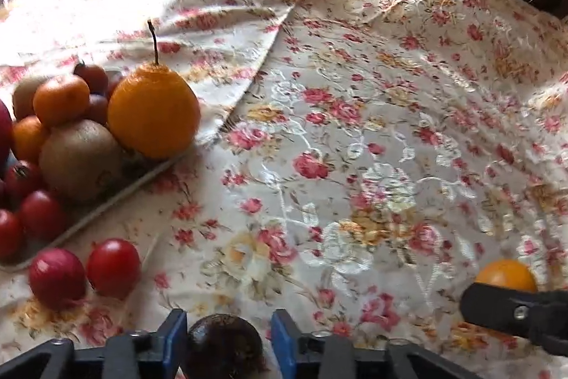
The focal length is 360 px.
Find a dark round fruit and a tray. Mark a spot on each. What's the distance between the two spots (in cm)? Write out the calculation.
Dark round fruit: pixel (223, 360), depth ≈ 15.7 cm
Tray: pixel (92, 215), depth ≈ 22.7 cm
Gap in the image plane ≈ 11.3 cm
Depth gap = 22.7 − 15.7 = 7.0 cm
Straight-line distance = √(gap in the image plane² + depth gap²) = √(11.3² + 7.0²) = 13.3 cm
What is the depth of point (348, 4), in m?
0.451
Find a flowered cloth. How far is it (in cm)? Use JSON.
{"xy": [369, 153], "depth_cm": 25.4}
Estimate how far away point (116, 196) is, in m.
0.235
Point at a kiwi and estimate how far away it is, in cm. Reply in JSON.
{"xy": [81, 160], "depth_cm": 21.3}
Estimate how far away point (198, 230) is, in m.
0.226
